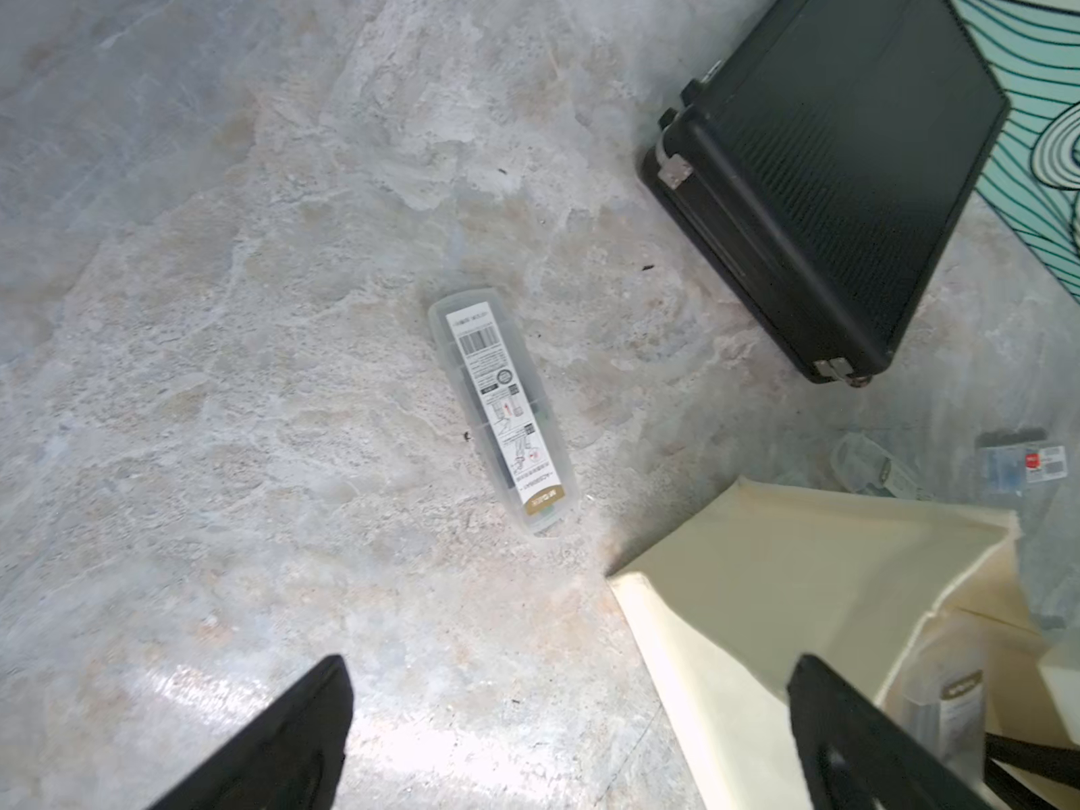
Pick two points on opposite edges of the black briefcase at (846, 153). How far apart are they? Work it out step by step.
Physical size ≈ 20.1 cm
Edges: (748, 35), (936, 261)
Size in the image = √((936 - 748)² + (261 - 35)²) = 294 px
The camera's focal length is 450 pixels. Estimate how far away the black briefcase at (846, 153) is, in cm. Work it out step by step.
Distance from the camera = focal length · physical size / size in the image = 450 · 20.1 / 294 = 30.8 cm
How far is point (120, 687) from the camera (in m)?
0.198
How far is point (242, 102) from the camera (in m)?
0.233
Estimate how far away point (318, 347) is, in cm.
23.7
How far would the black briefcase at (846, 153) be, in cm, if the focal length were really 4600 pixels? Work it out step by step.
Distance from the camera = focal length · physical size / size in the image = 4600 · 20.1 / 294 = 314.5 cm
